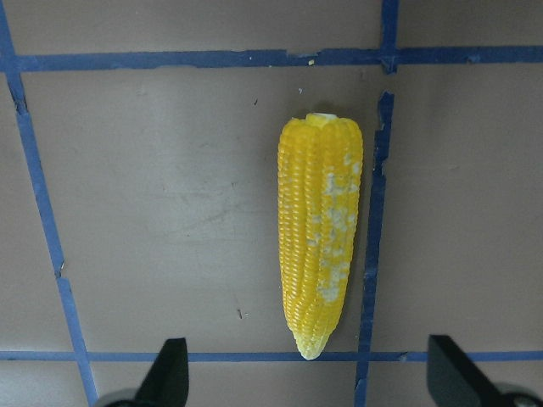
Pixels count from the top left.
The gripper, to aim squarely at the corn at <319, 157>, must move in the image up.
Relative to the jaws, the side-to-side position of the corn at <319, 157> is fourteen millimetres to the right.
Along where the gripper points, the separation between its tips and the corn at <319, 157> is seventy-three millimetres.
